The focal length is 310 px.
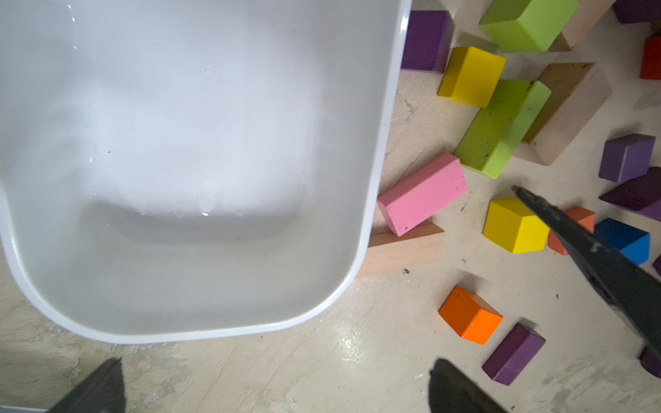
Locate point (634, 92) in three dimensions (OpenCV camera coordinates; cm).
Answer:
(23.2, -8.3, 28.5)

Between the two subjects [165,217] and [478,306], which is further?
[478,306]

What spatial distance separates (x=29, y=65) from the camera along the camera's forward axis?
110 millimetres

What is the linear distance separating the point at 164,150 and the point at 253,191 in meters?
0.06

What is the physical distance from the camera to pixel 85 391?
7.1 cm

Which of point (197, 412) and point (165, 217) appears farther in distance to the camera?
point (197, 412)

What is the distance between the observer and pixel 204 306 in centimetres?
16.3

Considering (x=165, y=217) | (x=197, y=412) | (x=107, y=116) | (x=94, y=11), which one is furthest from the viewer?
(x=197, y=412)

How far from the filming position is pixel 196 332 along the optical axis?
5.93 inches

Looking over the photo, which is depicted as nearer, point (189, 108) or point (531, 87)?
point (189, 108)

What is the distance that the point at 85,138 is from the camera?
0.503 feet

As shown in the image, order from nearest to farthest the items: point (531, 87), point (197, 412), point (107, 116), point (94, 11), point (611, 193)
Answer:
point (94, 11) < point (107, 116) < point (531, 87) < point (197, 412) < point (611, 193)

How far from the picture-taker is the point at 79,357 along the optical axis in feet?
0.66

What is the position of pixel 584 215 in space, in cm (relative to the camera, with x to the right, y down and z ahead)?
(20.7, 0.6, 30.1)

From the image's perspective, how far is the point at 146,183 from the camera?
0.17 m

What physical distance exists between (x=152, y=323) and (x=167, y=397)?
0.439 ft

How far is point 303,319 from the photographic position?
0.557 ft

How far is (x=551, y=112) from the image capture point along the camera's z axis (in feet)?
0.75

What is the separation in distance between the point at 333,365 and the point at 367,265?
0.345 feet

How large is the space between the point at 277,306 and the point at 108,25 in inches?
6.39

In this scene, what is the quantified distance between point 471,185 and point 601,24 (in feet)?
0.43

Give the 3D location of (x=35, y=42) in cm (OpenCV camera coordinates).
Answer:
(-12.5, -6.6, 11.2)

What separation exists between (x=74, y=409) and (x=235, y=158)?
0.14 m
